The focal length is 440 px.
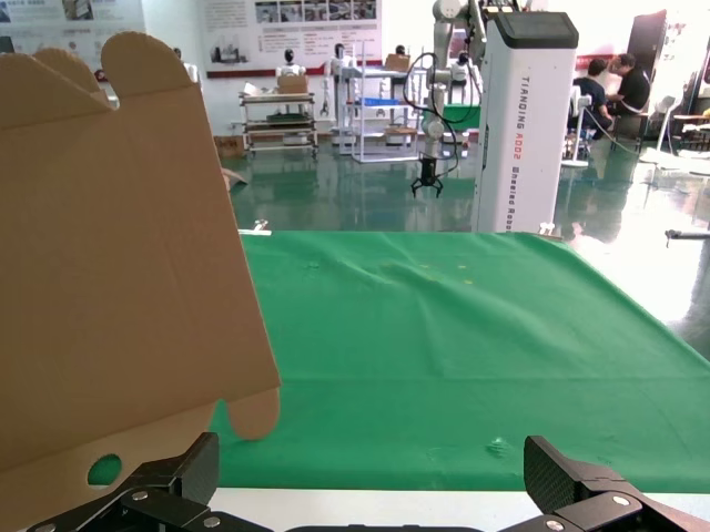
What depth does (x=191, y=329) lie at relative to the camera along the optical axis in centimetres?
32.2

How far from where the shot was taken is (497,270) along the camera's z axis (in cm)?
66.9

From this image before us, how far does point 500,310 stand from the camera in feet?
1.813

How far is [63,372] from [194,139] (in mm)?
194

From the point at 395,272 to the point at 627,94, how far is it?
16.605 feet

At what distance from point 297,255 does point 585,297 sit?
0.447 metres

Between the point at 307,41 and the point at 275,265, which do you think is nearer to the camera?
the point at 275,265

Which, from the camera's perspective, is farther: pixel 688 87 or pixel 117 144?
pixel 688 87

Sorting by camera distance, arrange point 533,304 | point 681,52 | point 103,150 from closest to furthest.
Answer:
point 103,150, point 533,304, point 681,52

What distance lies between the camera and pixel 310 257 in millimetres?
736

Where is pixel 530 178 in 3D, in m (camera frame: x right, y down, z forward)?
(0.736, -0.381, 1.839)

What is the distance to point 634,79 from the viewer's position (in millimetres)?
4427

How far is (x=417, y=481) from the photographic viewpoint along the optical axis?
1.048 feet

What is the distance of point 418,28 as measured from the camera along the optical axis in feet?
17.194

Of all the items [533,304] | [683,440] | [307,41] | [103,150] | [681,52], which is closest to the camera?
[103,150]

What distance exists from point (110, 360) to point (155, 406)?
2.01 inches

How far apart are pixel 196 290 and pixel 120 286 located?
5.1cm

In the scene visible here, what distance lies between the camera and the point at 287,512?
0.295 meters

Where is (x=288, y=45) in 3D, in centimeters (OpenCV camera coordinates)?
(-87.8, -285.9, 554.4)

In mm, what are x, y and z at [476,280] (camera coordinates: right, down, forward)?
(174, 18, 636)

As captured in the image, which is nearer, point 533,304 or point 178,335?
point 178,335

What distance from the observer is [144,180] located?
0.279 meters

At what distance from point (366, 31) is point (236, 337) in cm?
593.6
